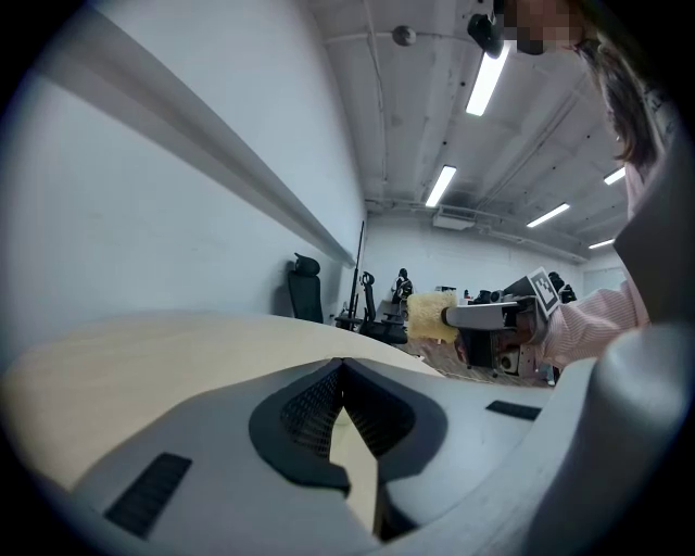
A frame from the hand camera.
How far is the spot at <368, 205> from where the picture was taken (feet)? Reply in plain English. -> Relative to the camera, the spot at <368, 205> sits at a depth of 13.3 ft.
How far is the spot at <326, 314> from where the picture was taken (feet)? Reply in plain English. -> Relative to the camera, the spot at <326, 314> sits at a depth of 8.3 ft.
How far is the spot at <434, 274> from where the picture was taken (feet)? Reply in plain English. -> Relative to the camera, the spot at <434, 274> sits at a depth of 12.6 ft.
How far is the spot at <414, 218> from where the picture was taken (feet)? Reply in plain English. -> Relative to the camera, the spot at <414, 218> sits at a depth of 13.4 ft.
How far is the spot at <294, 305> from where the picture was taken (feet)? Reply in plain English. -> Relative to the camera, the spot at <294, 305> sits at a depth of 3.7 ft.
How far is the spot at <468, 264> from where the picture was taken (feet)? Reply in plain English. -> Relative to the camera, the spot at <468, 264> sits at a depth of 11.9 ft.
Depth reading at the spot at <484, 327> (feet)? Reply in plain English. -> The spot at <484, 327> appears at a camera distance of 0.5 ft.
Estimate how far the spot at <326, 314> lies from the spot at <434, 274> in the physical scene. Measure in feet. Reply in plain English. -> Between the spot at <434, 274> and the spot at <326, 314>, the distance is 9.8 ft.
